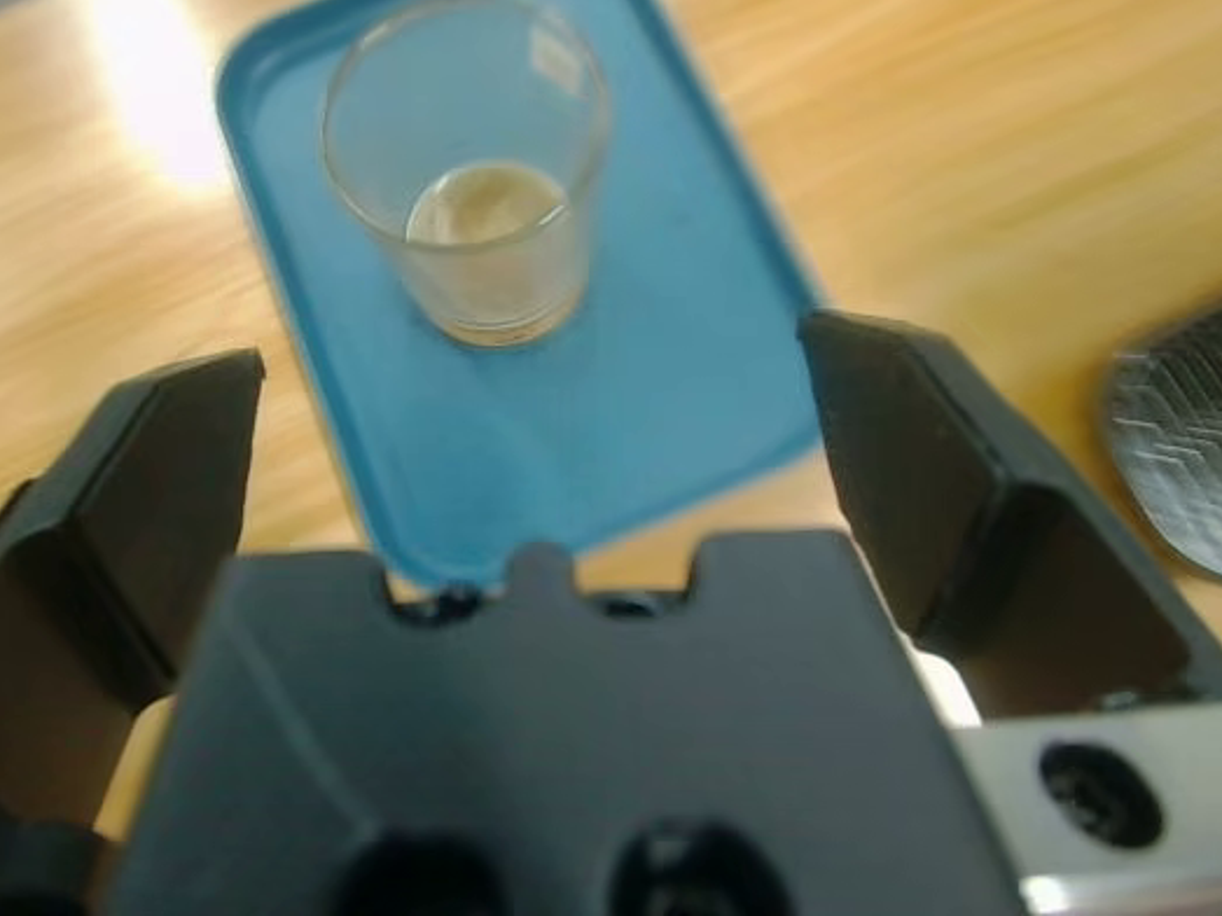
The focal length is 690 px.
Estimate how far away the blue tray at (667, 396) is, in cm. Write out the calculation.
Physical size ≈ 17.1 cm
Edges: (296, 338), (742, 156)
Apparent size = √((742 - 296)² + (338 - 156)²) = 482 px
Distance = focal length × physical size / apparent size = 690 × 17.1 / 482 = 24.5 cm
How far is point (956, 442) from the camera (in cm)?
8.0
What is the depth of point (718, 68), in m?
0.262
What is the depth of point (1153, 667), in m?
0.060
